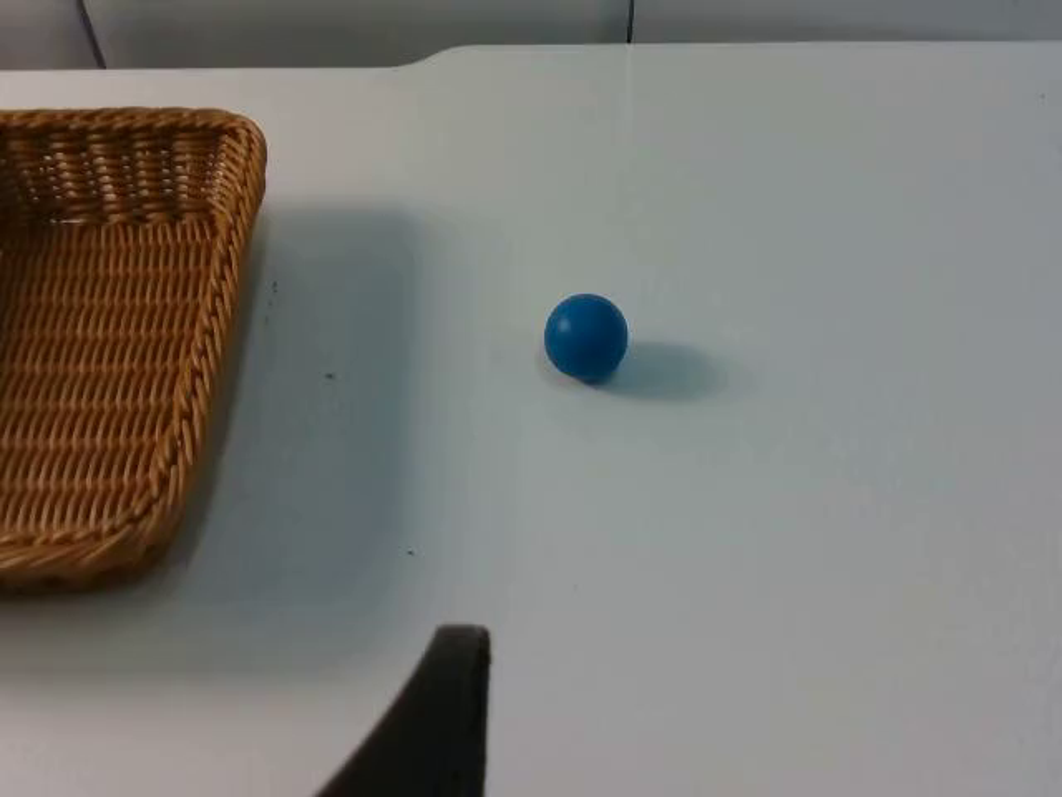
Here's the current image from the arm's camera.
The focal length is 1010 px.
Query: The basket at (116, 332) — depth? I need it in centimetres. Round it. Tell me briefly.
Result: The depth of the basket at (116, 332) is 53 cm.
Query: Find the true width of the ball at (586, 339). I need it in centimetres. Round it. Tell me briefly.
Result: The ball at (586, 339) is approximately 4 cm in width.
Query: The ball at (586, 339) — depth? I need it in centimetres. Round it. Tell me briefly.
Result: From where the picture was taken, the ball at (586, 339) is about 49 cm away.
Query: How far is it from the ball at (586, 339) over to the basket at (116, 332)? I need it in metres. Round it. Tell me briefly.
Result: The ball at (586, 339) and the basket at (116, 332) are 0.24 m apart.
